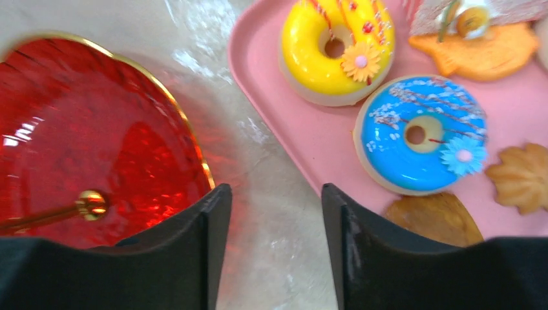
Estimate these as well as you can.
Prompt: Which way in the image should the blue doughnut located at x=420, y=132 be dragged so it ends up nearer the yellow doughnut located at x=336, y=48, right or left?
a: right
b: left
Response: b

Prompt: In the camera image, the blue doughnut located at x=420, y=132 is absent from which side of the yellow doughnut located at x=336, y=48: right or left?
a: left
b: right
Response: a

